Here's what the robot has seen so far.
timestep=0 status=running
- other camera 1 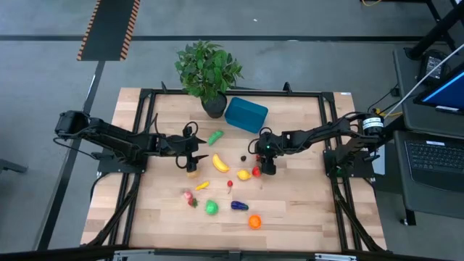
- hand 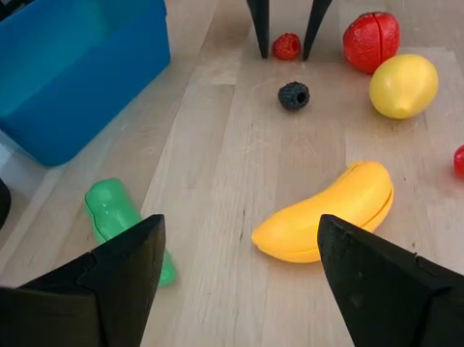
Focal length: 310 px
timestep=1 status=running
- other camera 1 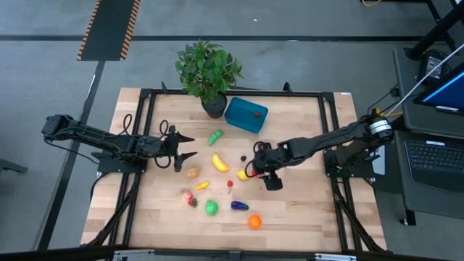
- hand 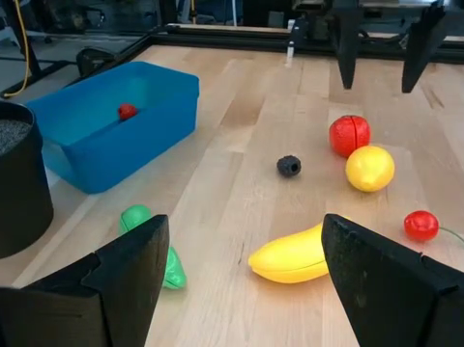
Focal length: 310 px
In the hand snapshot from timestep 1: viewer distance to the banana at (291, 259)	22.5 centimeters.
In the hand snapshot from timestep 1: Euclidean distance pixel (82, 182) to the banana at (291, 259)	21.2 centimeters.
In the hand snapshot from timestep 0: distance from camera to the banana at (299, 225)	17.2 centimeters.
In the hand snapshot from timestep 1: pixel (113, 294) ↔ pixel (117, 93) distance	40.3 centimeters.
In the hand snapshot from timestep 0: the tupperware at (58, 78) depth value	21.6 centimeters.
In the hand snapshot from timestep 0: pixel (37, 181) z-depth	24.6 centimeters.
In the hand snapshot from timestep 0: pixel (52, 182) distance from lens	24.3 centimeters.
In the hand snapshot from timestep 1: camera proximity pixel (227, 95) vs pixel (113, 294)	Pixel (113, 294).
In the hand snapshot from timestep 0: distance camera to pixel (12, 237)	21.5 centimeters.
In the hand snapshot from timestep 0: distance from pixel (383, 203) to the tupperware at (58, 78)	22.7 centimeters.
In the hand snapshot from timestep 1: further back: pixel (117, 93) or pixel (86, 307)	Pixel (117, 93).
